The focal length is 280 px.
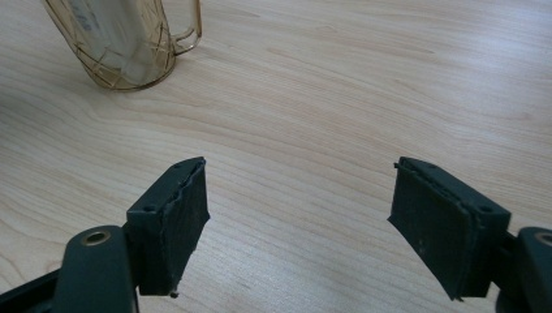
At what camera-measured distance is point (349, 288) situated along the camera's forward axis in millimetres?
136

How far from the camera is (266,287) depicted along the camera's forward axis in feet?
0.448

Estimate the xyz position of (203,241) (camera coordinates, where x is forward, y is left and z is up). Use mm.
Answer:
(150, 38, -45)

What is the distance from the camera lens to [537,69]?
24.1 centimetres

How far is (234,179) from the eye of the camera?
174mm

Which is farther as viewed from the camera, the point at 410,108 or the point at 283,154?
the point at 410,108

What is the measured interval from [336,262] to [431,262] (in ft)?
0.222

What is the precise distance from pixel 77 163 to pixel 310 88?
173mm

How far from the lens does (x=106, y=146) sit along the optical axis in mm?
191

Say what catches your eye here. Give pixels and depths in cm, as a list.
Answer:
- mug [130,52]: 19.4 cm

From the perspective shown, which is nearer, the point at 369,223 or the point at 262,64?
the point at 369,223

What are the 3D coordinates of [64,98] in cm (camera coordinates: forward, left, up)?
(22.1, 16.6, 4.5)

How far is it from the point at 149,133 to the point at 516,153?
0.249 metres

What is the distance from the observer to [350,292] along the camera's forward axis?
0.442ft

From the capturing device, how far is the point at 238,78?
0.768 ft

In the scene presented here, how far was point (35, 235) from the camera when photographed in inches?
6.01

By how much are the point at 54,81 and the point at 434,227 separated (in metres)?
0.288

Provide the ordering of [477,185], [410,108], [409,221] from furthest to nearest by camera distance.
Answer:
1. [410,108]
2. [477,185]
3. [409,221]
